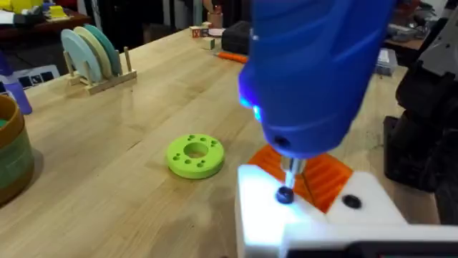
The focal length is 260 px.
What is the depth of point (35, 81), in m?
1.373
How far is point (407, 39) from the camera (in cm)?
120.3
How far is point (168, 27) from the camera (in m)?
2.524
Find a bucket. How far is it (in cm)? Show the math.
Pixel: (13, 146)
Opposite edges: (17, 104), (17, 195)
Size in the image = 195 - 104 = 91 px
Actual size ~ 11.6 cm
Distance = focal length * actual size / size in the image = 260 * 11.6 / 91 = 33.1 cm
